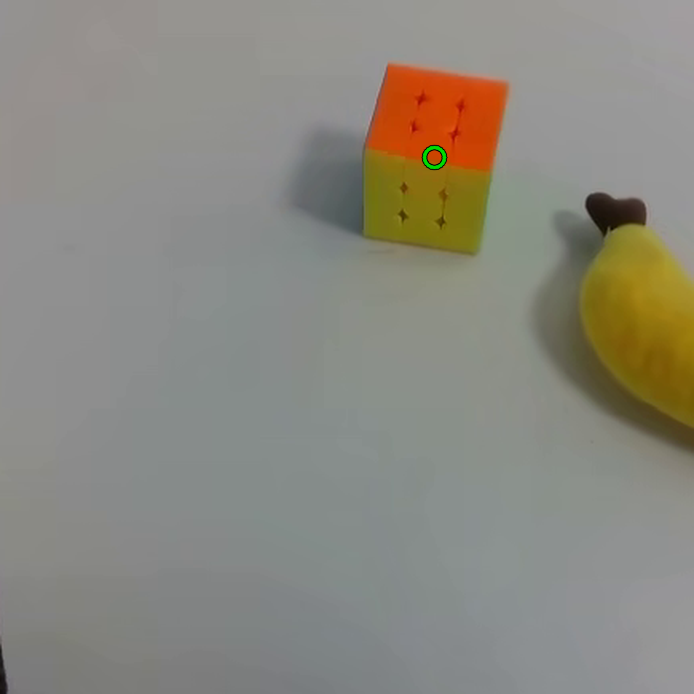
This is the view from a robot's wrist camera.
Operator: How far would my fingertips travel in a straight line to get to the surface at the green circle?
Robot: 31.3 cm
